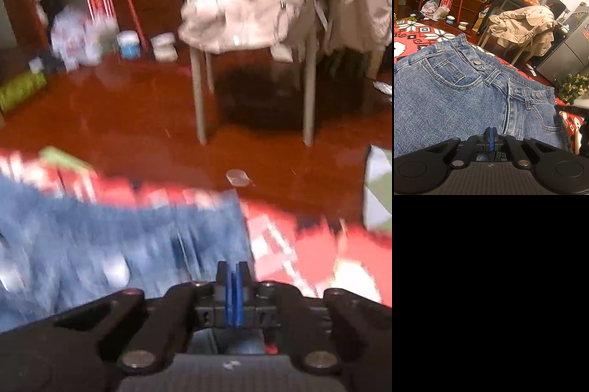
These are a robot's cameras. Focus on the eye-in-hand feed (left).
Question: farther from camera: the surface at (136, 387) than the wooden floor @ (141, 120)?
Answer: No.

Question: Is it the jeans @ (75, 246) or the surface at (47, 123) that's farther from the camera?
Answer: The surface at (47, 123).

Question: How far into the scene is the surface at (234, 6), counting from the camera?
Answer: 66.9 cm.

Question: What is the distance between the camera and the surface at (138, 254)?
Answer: 19.9 cm.

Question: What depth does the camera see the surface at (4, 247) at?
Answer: 21.5 cm.

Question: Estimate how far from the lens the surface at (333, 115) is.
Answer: 104.5 cm.

